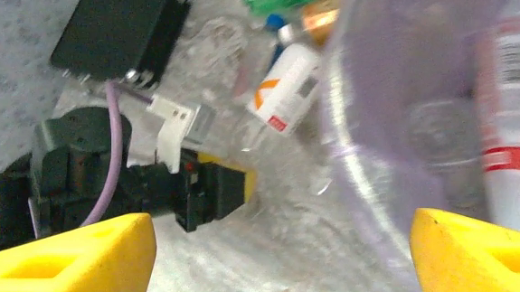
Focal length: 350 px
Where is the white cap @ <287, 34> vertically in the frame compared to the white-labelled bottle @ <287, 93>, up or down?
Up
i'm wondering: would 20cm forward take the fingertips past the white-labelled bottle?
No
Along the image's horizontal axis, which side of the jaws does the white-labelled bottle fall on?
Right
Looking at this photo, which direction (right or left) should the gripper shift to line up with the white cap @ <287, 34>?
Right
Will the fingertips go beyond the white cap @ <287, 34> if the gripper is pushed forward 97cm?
Yes
